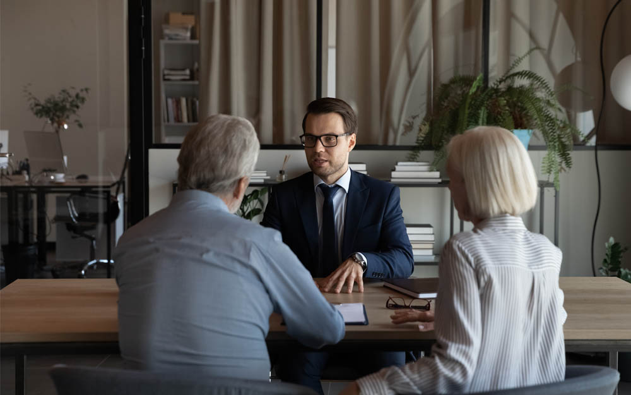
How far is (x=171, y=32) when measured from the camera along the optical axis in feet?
15.6

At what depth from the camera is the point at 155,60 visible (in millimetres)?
4754

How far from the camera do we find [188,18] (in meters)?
4.78

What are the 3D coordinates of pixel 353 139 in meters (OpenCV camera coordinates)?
(0.16, -0.24, 2.84)

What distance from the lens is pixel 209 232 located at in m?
1.51

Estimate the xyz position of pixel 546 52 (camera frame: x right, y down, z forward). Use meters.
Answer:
(1.67, -1.05, 4.87)

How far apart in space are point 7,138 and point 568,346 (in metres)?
4.03

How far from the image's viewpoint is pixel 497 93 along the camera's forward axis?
14.4 ft

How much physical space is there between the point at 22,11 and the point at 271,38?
5.58ft

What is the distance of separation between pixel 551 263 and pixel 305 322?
58cm

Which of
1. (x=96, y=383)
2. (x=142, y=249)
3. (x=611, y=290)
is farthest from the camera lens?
(x=611, y=290)

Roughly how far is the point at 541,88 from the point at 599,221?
106cm

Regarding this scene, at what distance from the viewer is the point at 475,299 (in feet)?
4.66

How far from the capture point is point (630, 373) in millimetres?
3641

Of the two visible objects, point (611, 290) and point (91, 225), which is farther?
point (91, 225)

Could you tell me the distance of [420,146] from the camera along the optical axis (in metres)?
4.59

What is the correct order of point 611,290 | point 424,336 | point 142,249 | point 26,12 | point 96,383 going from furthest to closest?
point 26,12 > point 611,290 > point 424,336 > point 142,249 > point 96,383

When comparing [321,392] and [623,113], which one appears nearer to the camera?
[321,392]

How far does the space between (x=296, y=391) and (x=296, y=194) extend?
1546 mm

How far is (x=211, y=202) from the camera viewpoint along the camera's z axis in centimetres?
161

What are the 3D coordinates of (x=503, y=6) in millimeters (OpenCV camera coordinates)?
(1351, -1367, 4832)

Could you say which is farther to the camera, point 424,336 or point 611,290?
point 611,290

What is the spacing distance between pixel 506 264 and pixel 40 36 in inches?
161
